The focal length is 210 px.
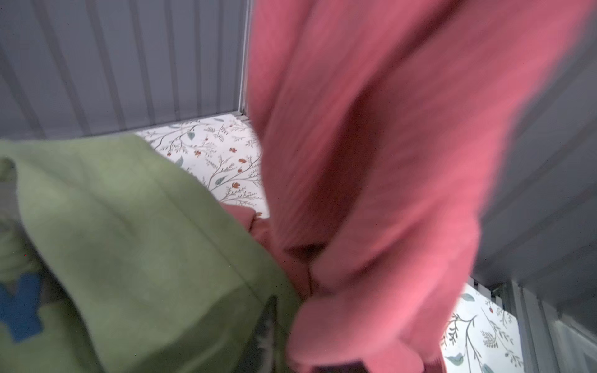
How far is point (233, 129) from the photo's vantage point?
0.518 metres

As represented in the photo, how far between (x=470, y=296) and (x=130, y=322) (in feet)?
1.449

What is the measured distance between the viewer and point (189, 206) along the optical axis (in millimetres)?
132

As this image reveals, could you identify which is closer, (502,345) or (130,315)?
(130,315)

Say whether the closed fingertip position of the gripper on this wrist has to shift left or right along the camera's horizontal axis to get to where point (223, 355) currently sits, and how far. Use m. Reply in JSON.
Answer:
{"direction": "left", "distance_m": 0.031}

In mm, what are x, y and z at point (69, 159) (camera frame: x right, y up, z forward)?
(-143, 16, 130)

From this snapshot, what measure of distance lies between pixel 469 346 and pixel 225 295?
13.65 inches

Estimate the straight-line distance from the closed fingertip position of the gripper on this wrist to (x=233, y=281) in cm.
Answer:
3.5

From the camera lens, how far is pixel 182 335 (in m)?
0.090

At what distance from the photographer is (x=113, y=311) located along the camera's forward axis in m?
0.088

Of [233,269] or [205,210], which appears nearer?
[233,269]

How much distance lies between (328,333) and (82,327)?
9.9 centimetres

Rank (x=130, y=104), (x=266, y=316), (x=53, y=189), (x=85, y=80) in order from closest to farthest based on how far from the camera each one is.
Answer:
(x=266, y=316) → (x=53, y=189) → (x=85, y=80) → (x=130, y=104)

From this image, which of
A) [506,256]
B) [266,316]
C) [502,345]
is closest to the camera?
[266,316]

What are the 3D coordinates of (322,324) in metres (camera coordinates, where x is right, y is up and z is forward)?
(0.007, -0.038, 0.062)

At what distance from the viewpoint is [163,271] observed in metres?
0.105

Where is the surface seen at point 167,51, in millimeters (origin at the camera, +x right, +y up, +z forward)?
(-265, 254, 422)

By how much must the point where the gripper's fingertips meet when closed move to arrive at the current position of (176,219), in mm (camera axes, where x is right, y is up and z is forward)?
(-72, 32, 30)

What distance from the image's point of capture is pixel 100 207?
11.3 centimetres

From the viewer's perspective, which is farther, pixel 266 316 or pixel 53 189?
pixel 53 189

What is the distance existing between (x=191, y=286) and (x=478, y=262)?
0.513 metres

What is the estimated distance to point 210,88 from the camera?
53.5 cm

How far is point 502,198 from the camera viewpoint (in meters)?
0.350

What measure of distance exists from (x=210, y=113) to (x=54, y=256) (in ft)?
1.790

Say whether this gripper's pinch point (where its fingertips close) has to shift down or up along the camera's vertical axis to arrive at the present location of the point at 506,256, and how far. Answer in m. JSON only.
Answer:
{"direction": "down", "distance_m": 0.068}

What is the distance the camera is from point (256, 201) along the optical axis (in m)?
0.367

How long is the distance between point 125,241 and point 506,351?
0.451 m
